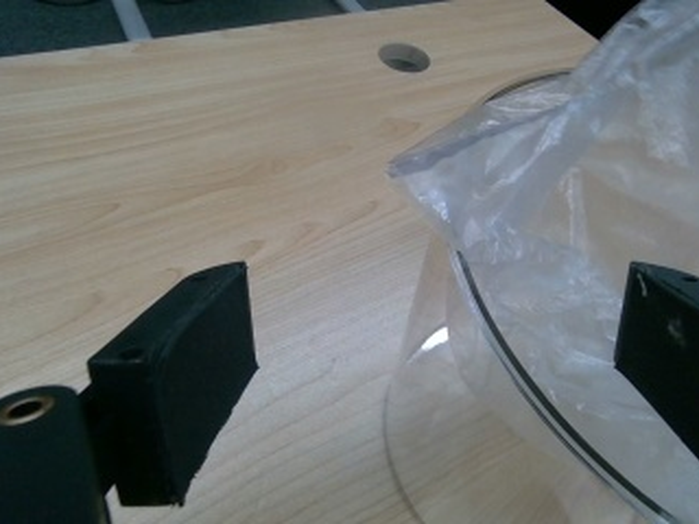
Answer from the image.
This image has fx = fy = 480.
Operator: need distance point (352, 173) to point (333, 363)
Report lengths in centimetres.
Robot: 14.8cm.
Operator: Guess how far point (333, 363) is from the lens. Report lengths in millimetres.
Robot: 258mm.
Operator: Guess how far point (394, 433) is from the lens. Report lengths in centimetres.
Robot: 23.9cm.
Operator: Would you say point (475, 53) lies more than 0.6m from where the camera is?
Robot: Nope.
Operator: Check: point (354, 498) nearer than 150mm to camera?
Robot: Nope.
